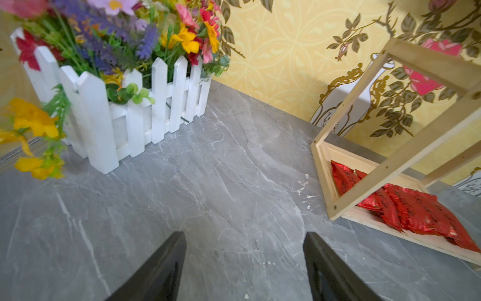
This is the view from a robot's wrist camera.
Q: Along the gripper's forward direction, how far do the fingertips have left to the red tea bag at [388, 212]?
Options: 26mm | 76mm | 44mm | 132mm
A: 132mm
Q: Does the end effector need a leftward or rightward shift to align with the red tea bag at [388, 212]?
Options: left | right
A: right
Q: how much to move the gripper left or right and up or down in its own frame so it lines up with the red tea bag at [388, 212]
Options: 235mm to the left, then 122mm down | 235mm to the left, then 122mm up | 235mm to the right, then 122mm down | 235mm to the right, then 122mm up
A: 235mm to the right, then 122mm down
